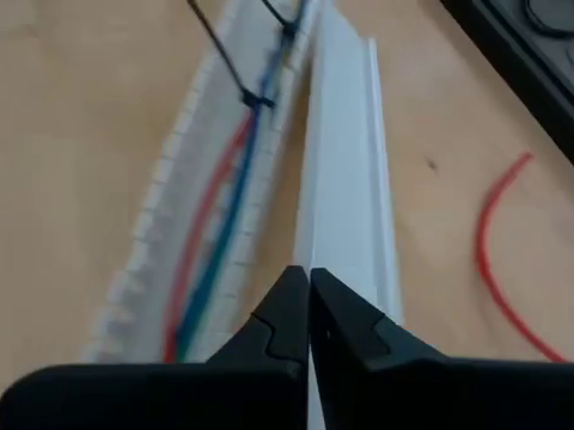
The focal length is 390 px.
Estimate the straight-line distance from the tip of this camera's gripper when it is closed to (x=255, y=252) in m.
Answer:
0.109

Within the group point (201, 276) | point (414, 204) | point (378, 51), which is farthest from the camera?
point (378, 51)

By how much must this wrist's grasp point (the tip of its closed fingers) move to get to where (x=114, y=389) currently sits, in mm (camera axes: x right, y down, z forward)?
(-20, -3, -75)

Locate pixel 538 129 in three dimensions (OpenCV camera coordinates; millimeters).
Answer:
(181, -62, 289)

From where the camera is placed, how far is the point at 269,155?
0.239 meters

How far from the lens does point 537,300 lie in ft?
0.756

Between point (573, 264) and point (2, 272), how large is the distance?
329mm

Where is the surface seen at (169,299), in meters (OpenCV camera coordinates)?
(-0.062, 0.044, 0.200)

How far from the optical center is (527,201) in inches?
10.29

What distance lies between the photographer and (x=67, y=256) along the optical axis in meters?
0.207

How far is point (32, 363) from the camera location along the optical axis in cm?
18.5

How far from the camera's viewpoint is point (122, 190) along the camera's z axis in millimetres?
226

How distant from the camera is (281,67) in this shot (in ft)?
0.871

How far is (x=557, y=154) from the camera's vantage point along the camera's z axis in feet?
0.917

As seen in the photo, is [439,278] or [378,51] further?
[378,51]

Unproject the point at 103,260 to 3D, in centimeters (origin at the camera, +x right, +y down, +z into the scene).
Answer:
(-10.2, 2.6, 20.9)

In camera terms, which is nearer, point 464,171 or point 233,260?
point 233,260

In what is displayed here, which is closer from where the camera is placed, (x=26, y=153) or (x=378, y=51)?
(x=26, y=153)

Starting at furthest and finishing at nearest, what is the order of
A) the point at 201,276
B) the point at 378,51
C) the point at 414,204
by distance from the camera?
the point at 378,51 > the point at 414,204 > the point at 201,276

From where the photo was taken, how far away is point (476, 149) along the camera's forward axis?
0.908 feet

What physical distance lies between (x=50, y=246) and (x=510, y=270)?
0.874 ft

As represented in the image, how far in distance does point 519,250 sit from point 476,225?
0.028 meters

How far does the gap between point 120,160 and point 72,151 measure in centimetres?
3.1

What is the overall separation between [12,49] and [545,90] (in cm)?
36.7

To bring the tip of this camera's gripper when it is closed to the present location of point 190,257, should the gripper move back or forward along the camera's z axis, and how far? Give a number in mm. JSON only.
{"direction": "forward", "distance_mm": 102}

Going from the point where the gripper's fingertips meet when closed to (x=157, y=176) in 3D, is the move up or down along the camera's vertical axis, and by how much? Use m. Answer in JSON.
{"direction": "up", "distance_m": 0.042}

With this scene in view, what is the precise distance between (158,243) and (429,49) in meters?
0.262
